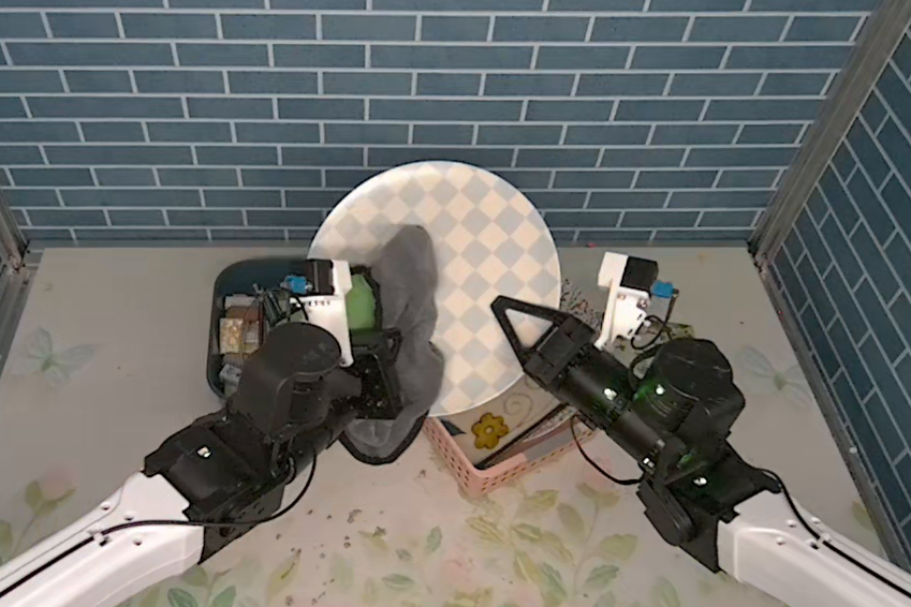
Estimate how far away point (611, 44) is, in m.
1.01
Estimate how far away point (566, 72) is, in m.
1.04
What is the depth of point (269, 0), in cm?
96.1
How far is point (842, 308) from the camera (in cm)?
108.6
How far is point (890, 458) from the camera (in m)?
0.99
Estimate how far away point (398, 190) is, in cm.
79.7
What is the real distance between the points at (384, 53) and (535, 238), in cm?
39.5
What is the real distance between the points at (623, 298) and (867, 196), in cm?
55.7
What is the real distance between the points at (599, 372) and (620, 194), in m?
0.61
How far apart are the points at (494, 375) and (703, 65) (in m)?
0.58
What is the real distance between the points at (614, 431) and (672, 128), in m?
0.61
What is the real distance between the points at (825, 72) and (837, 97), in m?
0.04
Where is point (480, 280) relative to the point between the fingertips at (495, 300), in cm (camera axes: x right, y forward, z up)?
-1.3, 0.7, 2.0
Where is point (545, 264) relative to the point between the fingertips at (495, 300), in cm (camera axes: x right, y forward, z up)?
4.6, -0.6, 3.4
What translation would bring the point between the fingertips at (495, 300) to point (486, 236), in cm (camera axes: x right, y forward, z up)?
-0.5, 1.6, 6.3
